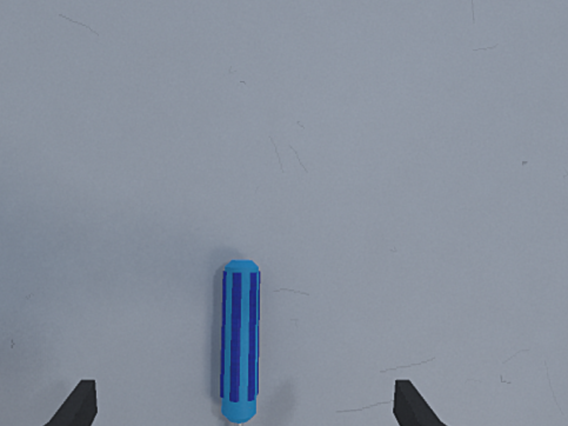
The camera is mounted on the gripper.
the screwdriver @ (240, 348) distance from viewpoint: 19 cm
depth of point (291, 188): 21 cm
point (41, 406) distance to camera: 18 cm
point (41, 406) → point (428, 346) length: 18 cm
